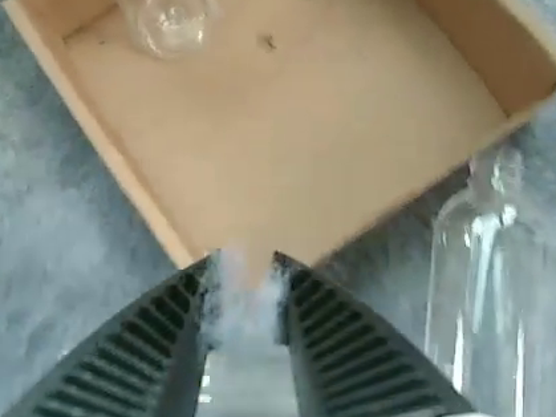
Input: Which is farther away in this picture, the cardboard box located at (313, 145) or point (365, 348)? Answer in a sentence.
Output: It would be the cardboard box located at (313, 145).
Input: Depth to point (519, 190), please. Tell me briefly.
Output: Looks like 24.3 centimeters.
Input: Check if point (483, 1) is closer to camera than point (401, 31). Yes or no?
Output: Yes.
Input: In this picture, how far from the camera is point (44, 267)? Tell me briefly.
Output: Close to 24.1 centimeters.
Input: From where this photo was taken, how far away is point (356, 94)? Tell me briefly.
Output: 25.3 centimeters, roughly.
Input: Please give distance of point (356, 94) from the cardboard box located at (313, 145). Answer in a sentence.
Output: That's roughly 2.9 centimeters.
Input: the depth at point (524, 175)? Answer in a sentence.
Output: The depth is 24.5 centimeters.
